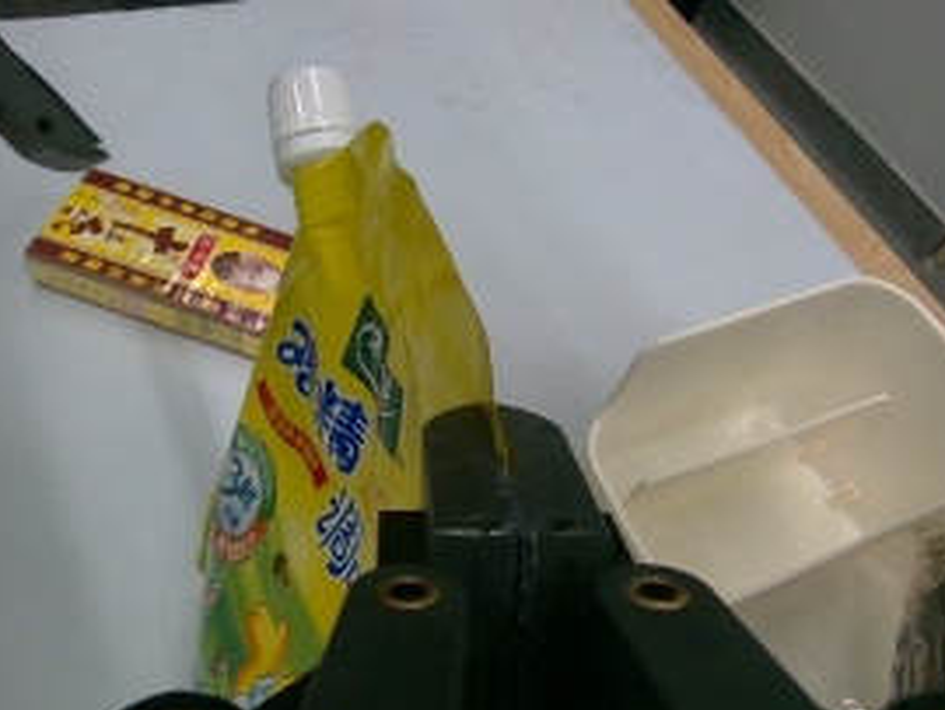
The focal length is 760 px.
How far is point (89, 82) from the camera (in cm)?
42.1
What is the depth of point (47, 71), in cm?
42.0
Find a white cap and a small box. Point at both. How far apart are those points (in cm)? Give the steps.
White cap: pixel (309, 99), depth ≈ 16.8 cm
Small box: pixel (134, 250), depth ≈ 33.9 cm
Offset in the image plane ≈ 10.3 cm
Depth offset = 33.9 - 16.8 = 17.1 cm
Total distance = sqrt(offset in the image plane^2 + depth offset^2) = sqrt(10.3^2 + 17.1^2) = 20.0 cm
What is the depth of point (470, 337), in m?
0.127
